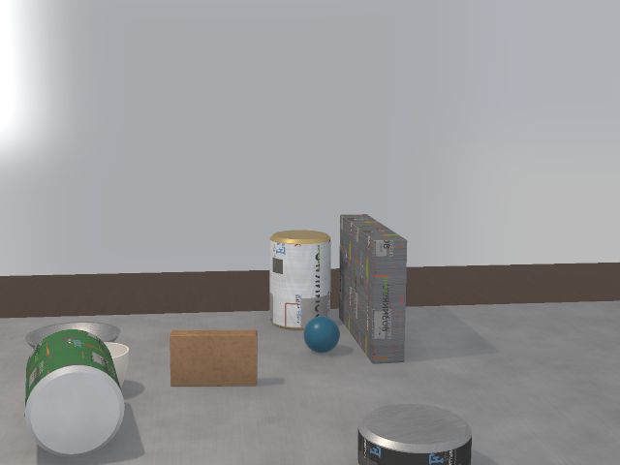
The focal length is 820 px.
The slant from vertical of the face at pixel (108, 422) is 0°.
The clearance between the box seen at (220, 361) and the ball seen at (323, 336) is 9.0 cm.
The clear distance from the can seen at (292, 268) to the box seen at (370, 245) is 1.4 cm.
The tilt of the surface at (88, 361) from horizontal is 19°.
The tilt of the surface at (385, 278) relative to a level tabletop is 90°.
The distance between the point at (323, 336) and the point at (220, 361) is 13.3 cm.
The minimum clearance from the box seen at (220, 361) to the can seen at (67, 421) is 6.3 cm.
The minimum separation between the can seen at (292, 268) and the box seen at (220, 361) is 17.1 cm.
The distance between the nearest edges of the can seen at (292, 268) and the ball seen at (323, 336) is 6.1 cm.
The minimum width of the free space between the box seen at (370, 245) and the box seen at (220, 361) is 12.7 cm.
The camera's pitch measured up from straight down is 80°.
